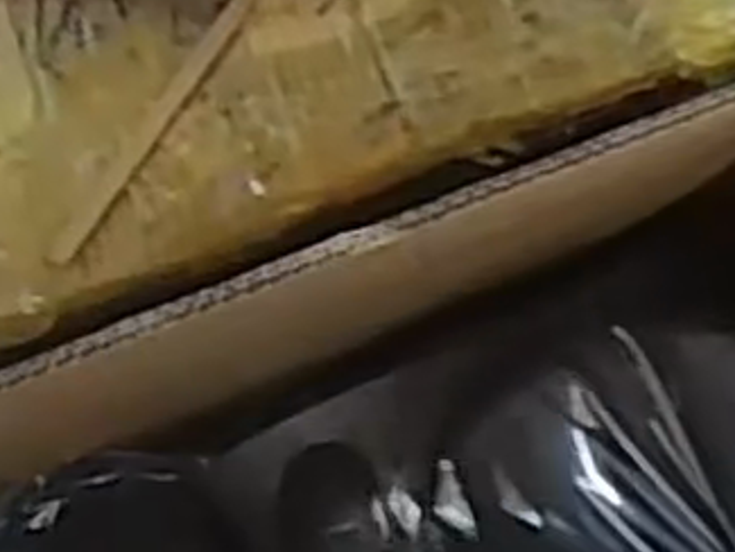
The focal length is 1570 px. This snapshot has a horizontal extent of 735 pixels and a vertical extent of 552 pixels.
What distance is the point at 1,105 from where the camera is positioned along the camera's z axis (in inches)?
23.68

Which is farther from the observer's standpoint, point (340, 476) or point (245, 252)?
point (340, 476)

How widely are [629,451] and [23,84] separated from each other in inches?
11.35

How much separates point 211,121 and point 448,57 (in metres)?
0.09

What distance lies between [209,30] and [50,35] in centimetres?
6.0

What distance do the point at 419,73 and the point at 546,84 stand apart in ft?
0.16

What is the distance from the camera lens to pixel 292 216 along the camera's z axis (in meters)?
0.59

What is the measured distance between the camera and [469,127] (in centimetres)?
59.2

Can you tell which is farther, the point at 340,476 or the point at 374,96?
the point at 340,476

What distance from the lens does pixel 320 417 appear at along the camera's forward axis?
0.74 meters

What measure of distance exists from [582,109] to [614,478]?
170mm

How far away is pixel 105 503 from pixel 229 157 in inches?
8.31

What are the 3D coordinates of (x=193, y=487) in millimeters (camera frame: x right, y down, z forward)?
(-79, 96, 725)

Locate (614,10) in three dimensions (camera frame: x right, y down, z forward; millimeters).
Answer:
(95, -102, 595)

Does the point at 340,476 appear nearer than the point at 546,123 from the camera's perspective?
No

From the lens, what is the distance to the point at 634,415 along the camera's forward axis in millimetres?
660

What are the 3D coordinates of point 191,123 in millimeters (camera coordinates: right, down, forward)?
(-66, -58, 594)

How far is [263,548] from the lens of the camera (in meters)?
0.69

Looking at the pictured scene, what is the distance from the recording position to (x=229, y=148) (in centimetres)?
59.3

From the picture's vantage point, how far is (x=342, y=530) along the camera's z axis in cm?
64.7

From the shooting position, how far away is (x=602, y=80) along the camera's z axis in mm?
590
